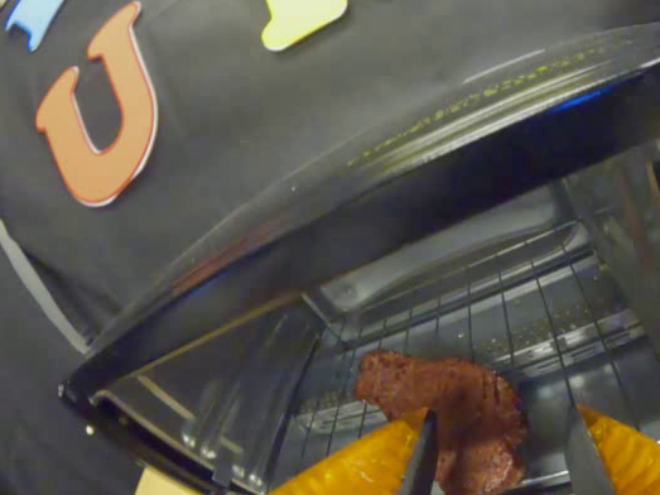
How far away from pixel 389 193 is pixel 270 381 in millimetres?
258

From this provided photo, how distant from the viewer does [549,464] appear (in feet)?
0.462

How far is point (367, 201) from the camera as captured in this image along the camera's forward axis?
78mm

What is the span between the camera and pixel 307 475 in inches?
4.01

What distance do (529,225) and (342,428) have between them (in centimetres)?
23.4

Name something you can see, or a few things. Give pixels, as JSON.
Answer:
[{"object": "electric oven", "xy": [492, 273]}, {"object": "food", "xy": [456, 418]}]

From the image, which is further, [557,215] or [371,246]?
[557,215]

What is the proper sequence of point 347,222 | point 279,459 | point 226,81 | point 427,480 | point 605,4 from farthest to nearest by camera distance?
point 226,81, point 605,4, point 279,459, point 427,480, point 347,222

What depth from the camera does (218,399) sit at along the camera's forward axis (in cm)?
24.4

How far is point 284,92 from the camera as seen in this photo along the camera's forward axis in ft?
1.454

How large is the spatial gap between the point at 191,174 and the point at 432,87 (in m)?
0.317

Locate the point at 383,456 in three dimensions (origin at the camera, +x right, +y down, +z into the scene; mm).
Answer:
(11, 72, 110)

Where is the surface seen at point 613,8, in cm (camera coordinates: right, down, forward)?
(26.6, -30.6, 28.3)

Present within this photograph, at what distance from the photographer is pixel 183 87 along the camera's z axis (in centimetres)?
46.3

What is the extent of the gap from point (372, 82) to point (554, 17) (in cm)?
21.1

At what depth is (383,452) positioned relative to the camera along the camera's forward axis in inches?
4.43

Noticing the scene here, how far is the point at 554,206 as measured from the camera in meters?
0.288

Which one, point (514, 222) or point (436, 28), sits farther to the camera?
point (436, 28)
